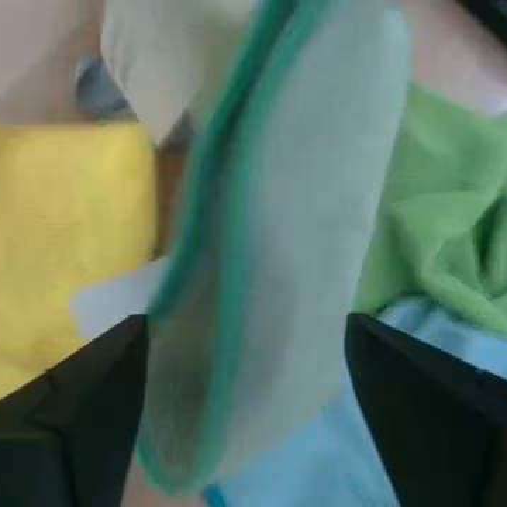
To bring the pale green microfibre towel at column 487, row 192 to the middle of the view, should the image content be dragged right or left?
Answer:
Left
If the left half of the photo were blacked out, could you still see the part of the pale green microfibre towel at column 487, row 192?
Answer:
Yes
